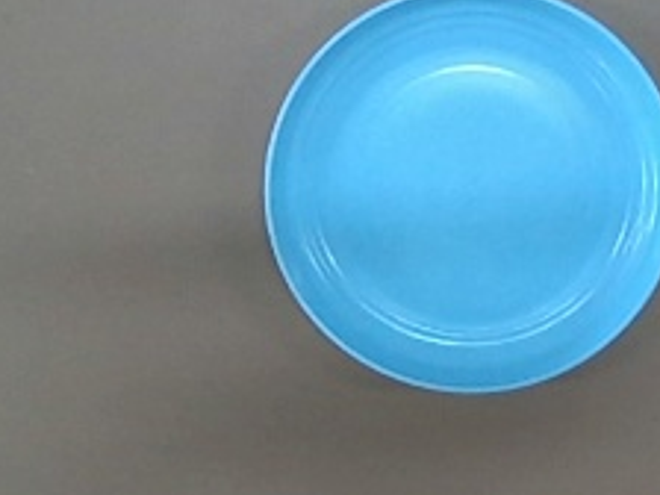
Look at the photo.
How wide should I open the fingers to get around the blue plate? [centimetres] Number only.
20
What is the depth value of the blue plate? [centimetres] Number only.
56
